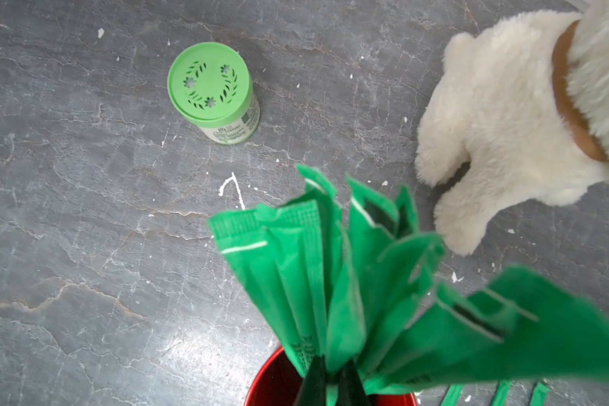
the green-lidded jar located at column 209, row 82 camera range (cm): 22.1
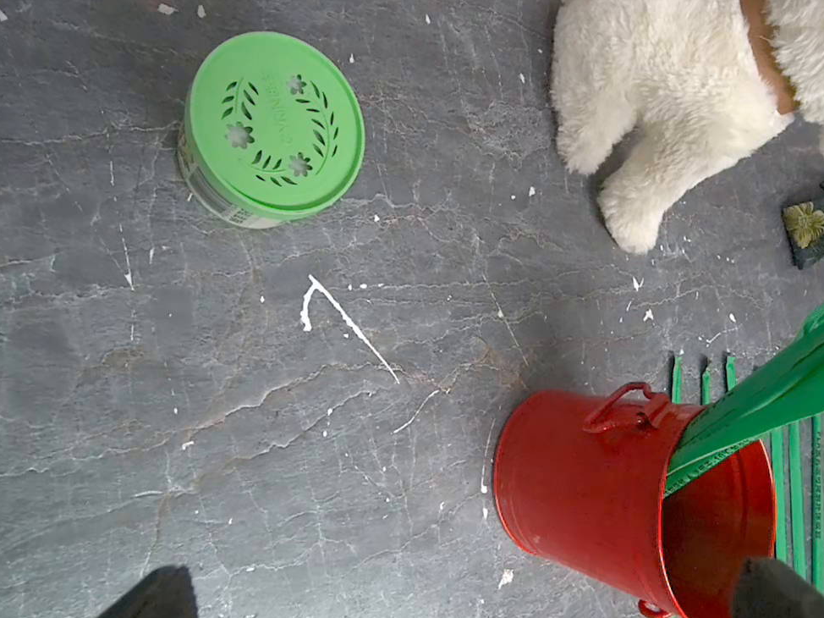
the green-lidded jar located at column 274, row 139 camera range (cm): 21.8
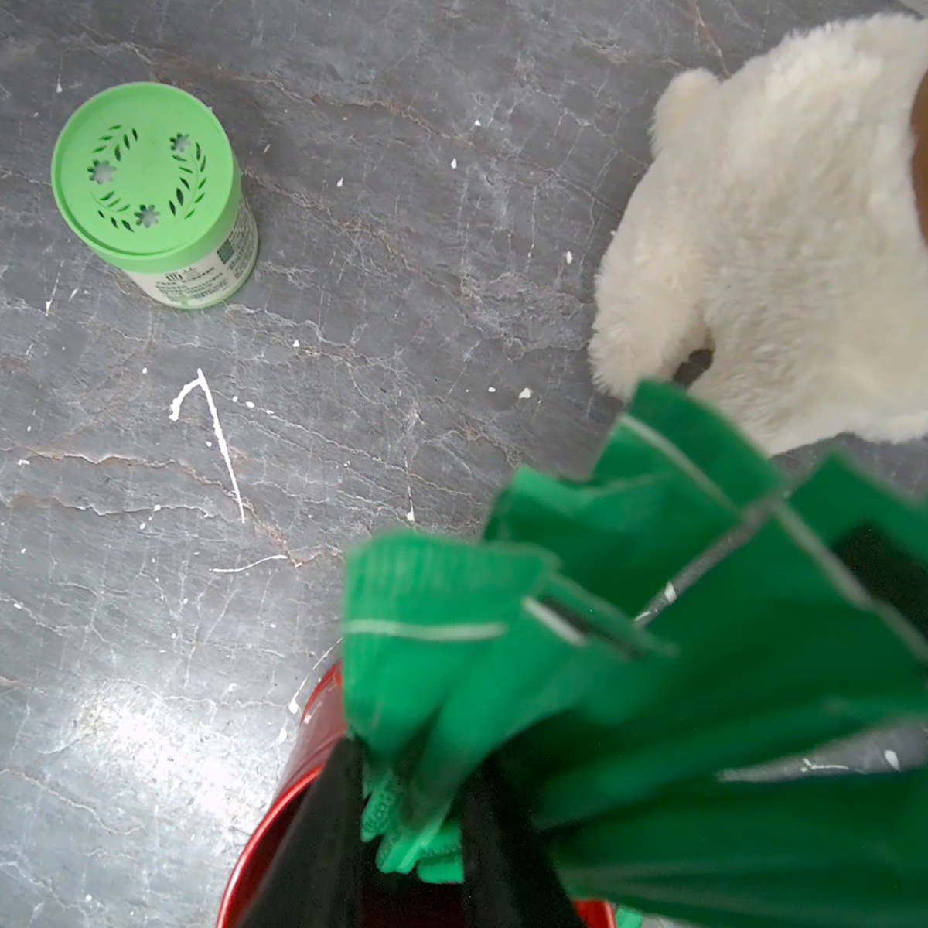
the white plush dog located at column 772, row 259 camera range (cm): 16.9
